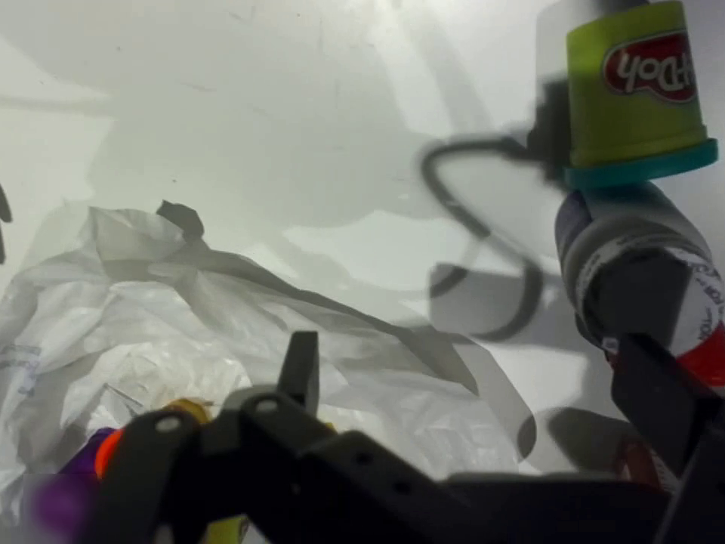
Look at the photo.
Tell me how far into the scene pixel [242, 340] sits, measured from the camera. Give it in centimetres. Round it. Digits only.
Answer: 25
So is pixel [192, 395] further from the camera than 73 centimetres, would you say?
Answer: No
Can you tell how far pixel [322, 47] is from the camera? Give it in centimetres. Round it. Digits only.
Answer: 24
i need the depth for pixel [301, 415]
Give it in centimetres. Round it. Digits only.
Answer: 11
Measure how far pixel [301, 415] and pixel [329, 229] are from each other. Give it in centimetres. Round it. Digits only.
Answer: 17
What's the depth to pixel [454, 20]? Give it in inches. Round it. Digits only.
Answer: 9
